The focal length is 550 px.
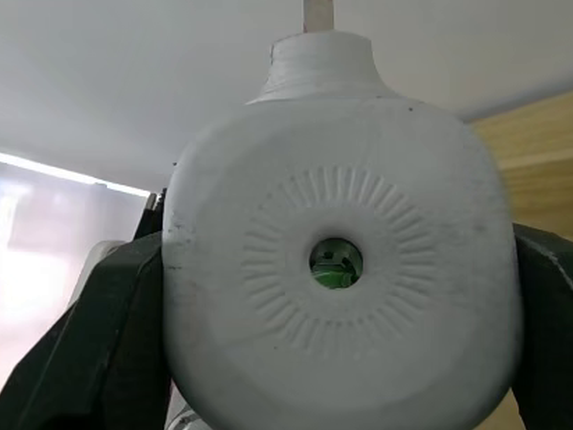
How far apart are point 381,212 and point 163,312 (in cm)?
3.7

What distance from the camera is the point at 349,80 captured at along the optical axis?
3.78 inches

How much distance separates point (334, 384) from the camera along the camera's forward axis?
0.270ft

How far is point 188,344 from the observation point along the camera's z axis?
0.082m

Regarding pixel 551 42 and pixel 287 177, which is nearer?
pixel 287 177

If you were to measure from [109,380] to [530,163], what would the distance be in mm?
430

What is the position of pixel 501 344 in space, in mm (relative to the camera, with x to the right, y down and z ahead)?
(32, 19, 82)

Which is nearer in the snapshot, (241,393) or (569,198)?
(241,393)

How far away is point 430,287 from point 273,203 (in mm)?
27

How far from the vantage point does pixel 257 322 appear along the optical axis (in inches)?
3.29

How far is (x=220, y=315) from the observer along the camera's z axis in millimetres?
83

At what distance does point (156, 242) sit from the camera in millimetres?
89

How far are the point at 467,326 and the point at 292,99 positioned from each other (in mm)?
44

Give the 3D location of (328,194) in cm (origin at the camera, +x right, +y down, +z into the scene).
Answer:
(0.7, -0.3, 8.6)

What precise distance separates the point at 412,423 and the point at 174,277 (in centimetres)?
4.1

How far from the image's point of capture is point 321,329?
0.084 meters

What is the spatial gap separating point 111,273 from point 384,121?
4.7 centimetres

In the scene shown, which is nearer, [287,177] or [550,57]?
[287,177]

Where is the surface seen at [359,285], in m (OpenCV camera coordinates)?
(0.011, 0.011, 0.085)

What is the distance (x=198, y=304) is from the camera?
83 millimetres

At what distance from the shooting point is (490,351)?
0.082m
